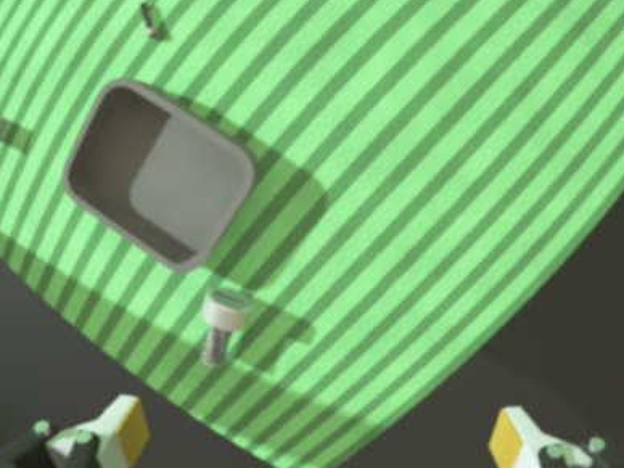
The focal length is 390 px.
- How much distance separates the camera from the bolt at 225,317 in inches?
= 11.1
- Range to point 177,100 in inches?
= 11.0
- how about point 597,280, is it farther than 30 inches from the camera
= yes
